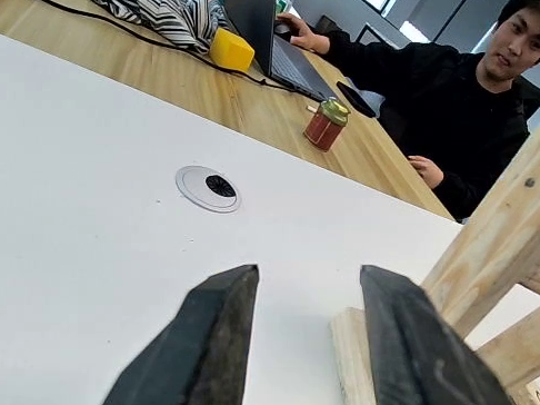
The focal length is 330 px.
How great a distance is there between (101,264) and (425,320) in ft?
0.647

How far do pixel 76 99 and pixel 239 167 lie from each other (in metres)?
0.150

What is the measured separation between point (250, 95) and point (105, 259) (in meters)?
0.429

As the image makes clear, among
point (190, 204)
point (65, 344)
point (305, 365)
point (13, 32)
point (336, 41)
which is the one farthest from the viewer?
point (336, 41)

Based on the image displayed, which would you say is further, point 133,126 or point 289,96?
point 289,96

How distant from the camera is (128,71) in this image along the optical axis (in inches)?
16.99

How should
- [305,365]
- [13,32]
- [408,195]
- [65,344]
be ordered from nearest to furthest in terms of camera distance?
[65,344], [305,365], [13,32], [408,195]

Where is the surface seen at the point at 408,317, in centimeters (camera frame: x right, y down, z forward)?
(2.8, 2.3, 6.3)

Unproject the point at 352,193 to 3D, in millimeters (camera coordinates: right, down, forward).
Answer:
(118, -13, 474)

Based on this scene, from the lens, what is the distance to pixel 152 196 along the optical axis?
10.77 inches

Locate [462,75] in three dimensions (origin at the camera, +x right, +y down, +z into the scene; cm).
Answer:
(55.4, -36.3, 97.0)

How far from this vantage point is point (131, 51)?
47.3 centimetres

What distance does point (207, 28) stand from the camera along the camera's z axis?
1.973ft

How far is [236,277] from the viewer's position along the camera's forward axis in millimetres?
80

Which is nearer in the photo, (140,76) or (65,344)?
(65,344)

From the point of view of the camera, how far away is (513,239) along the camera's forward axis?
0.146 m

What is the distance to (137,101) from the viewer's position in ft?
1.186

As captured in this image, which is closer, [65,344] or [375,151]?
[65,344]

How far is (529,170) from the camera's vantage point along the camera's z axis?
153mm

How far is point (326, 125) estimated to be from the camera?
21.65 inches

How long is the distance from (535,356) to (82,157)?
35.9cm

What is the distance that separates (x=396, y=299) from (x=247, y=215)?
250 millimetres

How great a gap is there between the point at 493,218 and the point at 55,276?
233 mm
